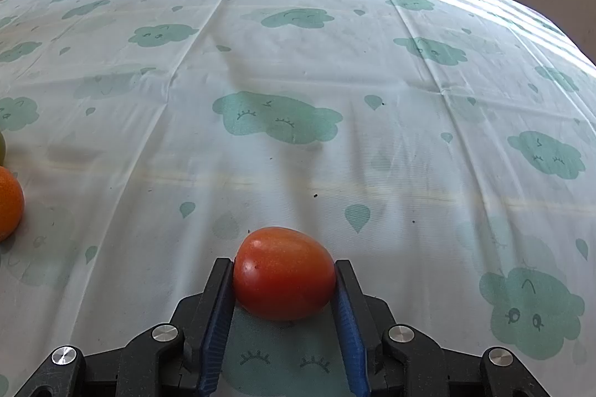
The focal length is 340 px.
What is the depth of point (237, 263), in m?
0.109
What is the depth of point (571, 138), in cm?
19.0
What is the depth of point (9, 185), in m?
0.127
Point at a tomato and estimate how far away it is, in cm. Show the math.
Pixel: (283, 271)
Edge pixels: (233, 273), (334, 273)
Apparent span = 334 - 233 = 101 px
True span ≈ 3.3 cm
Distance from the camera = focal length × true span / apparent span = 340 × 3.3 / 101 = 11.1 cm
